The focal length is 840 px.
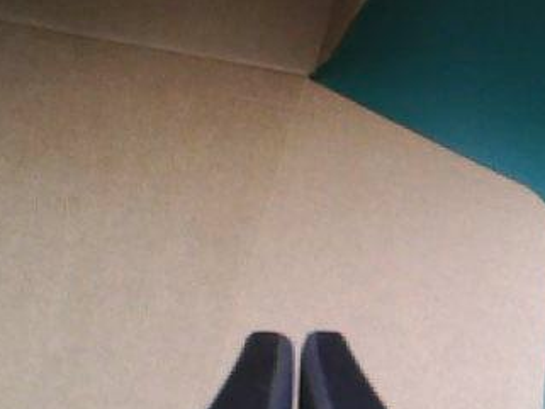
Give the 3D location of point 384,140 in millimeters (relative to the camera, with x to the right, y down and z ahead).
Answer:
(36, -21, 267)

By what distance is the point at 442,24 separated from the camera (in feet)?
0.937

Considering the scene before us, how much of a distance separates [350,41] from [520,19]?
0.059 metres

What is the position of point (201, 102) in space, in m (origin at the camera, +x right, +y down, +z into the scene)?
(-0.024, -0.034, 0.276)

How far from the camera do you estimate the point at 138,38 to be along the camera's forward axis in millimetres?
288

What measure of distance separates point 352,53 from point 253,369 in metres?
0.194

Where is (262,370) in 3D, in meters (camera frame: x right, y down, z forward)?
(-0.001, 0.020, 0.104)

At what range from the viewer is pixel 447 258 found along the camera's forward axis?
248 mm

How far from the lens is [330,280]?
0.247m

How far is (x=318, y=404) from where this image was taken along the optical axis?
0.096 m

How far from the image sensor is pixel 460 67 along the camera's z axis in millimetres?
278

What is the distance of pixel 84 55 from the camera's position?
28.6cm

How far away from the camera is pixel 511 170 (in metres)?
0.260

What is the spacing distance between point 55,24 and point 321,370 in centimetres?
22.1

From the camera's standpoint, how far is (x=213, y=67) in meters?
0.282
